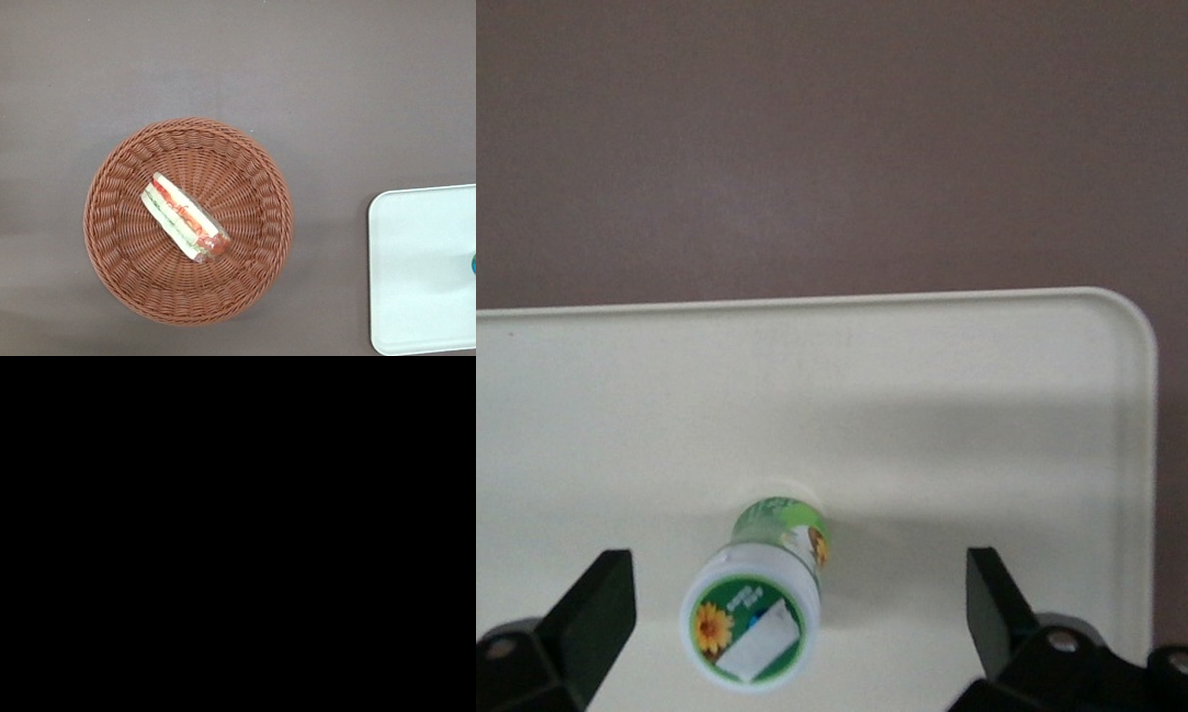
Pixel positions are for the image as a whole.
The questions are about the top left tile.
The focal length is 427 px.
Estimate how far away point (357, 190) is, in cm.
61.8
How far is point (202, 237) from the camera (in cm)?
54.8
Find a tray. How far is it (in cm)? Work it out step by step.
Position in the image: (420, 268)
Edges: (448, 186), (461, 348)
Size in pixels = sqrt((461 - 448)^2 + (348 - 186)^2) = 163 px
Actual size ≈ 25.2 cm
Distance from the camera = focal length * actual size / size in pixels = 427 * 25.2 / 163 = 66.0 cm
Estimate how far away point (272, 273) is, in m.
0.57
